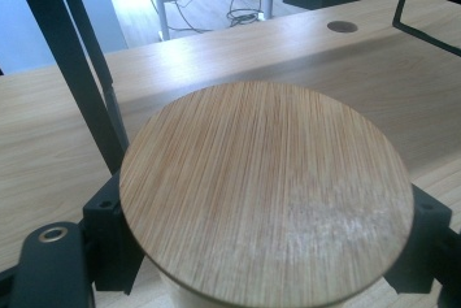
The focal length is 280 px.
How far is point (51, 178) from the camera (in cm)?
25.3
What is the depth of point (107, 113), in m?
0.149
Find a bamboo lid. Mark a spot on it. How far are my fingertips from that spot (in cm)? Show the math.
Where the fingertips would meet: pixel (252, 172), depth: about 11.2 cm
Bamboo lid: pixel (266, 194), depth: about 5.7 cm
Forward = object depth - fingertip depth = 5.7 - 11.2 = -5.5 cm
Right of the fingertips: about -0.2 cm
Down from the fingertips: about 0.1 cm
Distance = sqrt(forward^2 + right^2 + down^2) = sqrt((-5.5)^2 + (-0.2)^2 + 0.1^2) = 5.5 cm
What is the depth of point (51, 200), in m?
0.235
